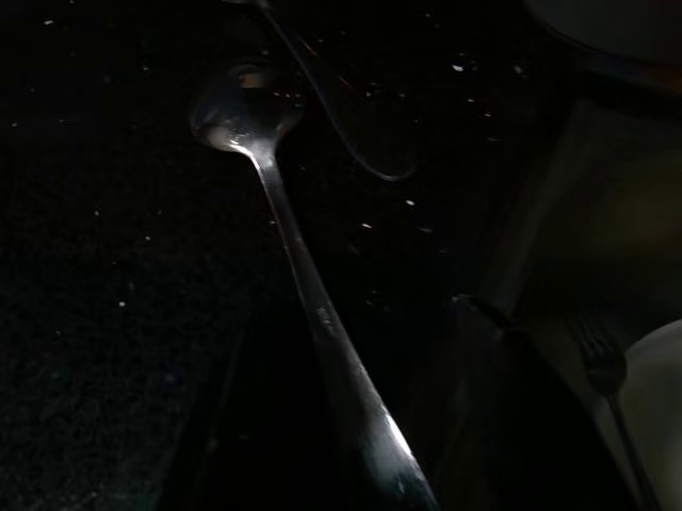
What's the distance from my viewpoint to point (442, 342)? Report lengths in centimeters.
Its depth is about 13.0 cm.
What's the distance from my viewpoint to point (558, 179)? Report lengths in centimeters.
Its depth is about 15.9 cm.
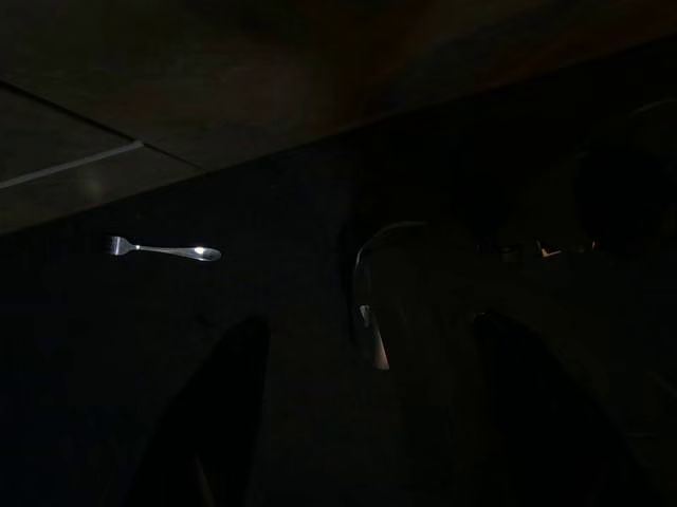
What's the distance from my viewpoint to point (332, 168)? Report lengths in centimeters.
Its depth is about 58.1 cm.
What's the distance from my viewpoint to point (286, 286)? Report lengths in centimeters.
Its depth is about 59.5 cm.
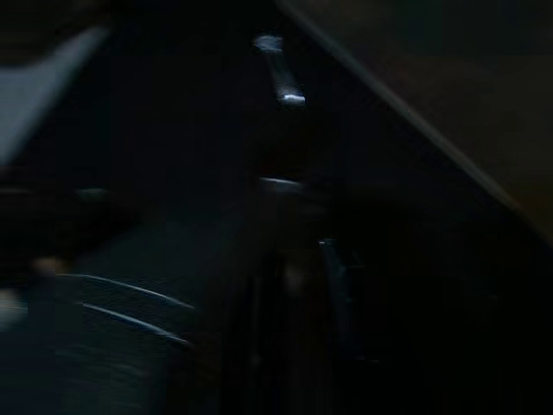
What's the distance from my viewpoint to point (302, 100)? Report lengths in centimeters.
Its depth is about 60.5 cm.
